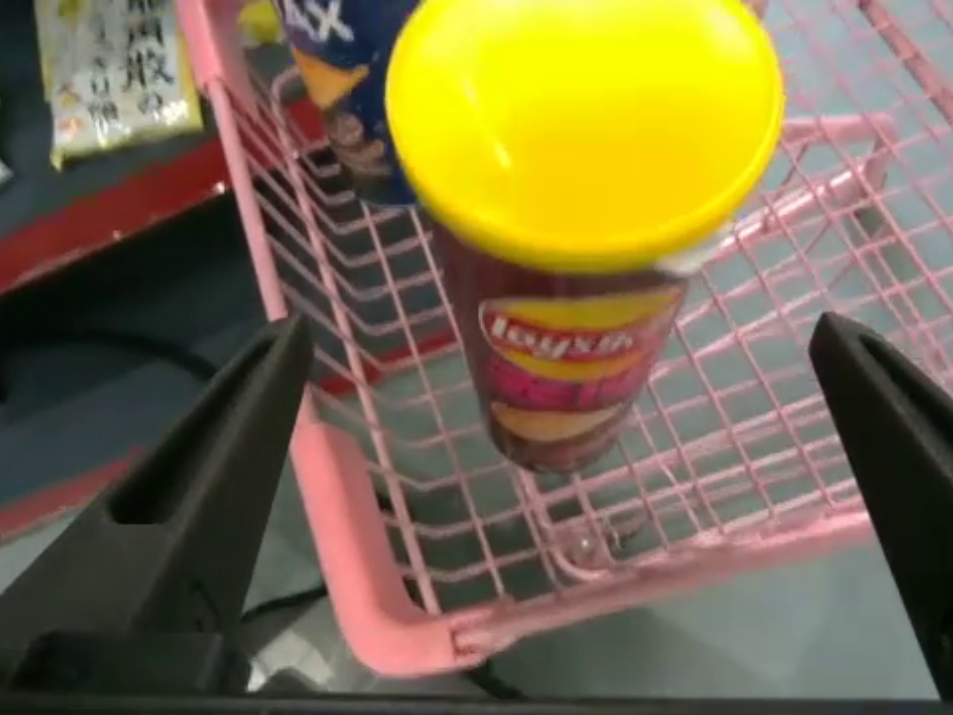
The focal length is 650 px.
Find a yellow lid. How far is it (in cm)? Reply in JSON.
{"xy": [586, 110], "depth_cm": 10.3}
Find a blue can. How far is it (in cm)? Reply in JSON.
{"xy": [340, 30], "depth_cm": 24.1}
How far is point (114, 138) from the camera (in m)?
0.526
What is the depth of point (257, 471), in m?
0.099
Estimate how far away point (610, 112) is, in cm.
10.3
